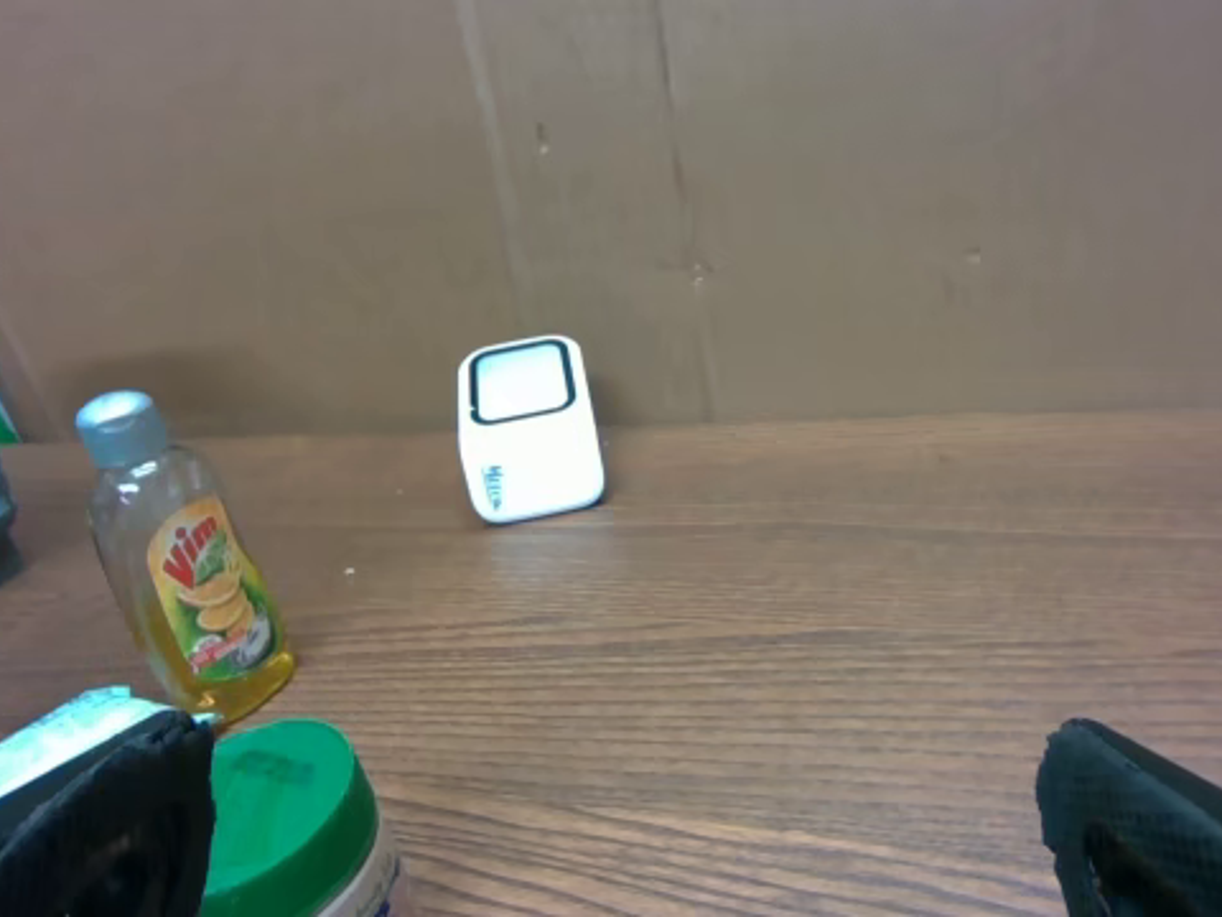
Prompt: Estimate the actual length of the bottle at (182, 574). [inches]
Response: 6.5

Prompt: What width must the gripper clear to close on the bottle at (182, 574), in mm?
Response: 63

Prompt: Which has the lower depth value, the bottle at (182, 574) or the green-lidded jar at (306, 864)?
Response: green-lidded jar

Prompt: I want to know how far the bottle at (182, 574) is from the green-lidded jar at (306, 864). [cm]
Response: 20.3

